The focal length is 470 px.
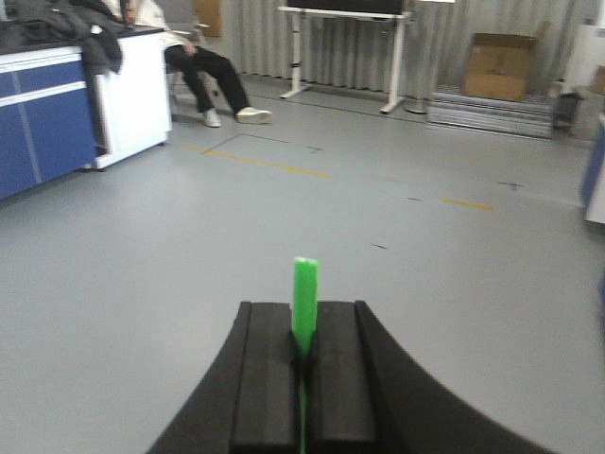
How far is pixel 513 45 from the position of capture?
3845mm

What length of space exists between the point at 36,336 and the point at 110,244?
594mm

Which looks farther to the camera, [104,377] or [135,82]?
[135,82]

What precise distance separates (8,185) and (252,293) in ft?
4.552

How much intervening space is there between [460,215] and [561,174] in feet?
3.587

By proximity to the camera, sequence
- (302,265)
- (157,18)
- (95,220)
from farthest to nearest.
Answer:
(157,18)
(95,220)
(302,265)

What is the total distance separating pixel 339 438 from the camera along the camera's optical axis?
0.247 feet

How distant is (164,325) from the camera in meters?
1.618

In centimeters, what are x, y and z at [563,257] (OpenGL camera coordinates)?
(119.8, -21.1, -216.0)

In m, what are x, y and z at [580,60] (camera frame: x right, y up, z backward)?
(2.426, 1.324, -4.105)

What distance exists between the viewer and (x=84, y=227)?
2.204 metres

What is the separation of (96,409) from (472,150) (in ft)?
9.840

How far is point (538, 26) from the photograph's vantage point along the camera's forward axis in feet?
13.921

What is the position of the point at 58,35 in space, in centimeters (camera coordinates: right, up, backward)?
(-122.5, 88.6, -236.2)

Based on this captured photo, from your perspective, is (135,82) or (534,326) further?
(135,82)

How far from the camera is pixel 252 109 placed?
3850 mm

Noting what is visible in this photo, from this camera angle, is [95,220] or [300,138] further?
[300,138]

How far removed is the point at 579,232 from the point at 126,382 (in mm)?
2209

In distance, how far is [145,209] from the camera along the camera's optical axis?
7.874ft

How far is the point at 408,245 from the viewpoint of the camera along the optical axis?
7.194ft

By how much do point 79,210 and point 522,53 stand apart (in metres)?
3.516

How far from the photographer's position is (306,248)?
6.969 feet

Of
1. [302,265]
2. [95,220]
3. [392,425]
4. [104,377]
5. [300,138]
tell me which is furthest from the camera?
[300,138]
